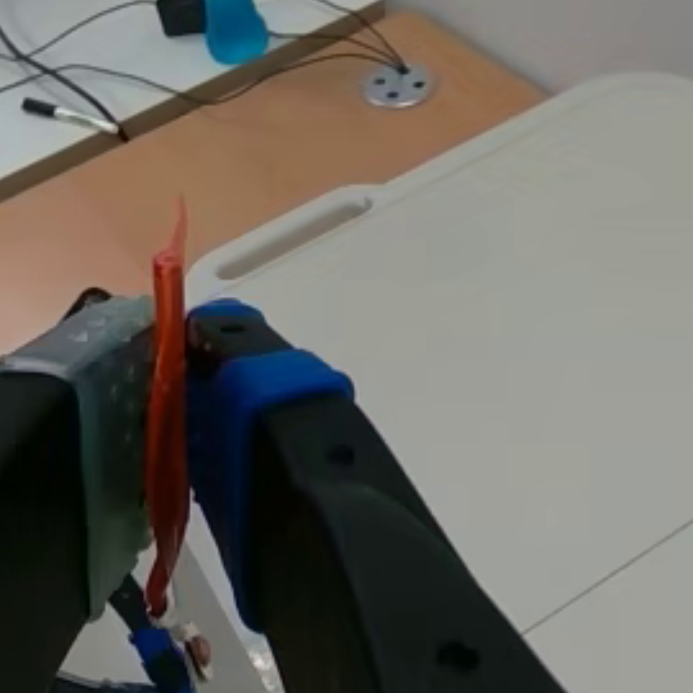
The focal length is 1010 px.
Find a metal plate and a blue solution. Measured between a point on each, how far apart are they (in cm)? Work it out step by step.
Metal plate: at (391, 88), depth ≈ 105.2 cm
Blue solution: at (237, 32), depth ≈ 111.0 cm
Difference across the image ≈ 18.0 cm
Depth difference = 111.0 - 105.2 = 5.8 cm
Straight-line distance = √(difference across the image² + depth difference²) = √(18.0² + 5.8²) = 18.9 cm
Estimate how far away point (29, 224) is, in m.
1.003
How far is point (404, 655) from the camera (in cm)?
6.6
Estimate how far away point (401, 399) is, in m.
0.500
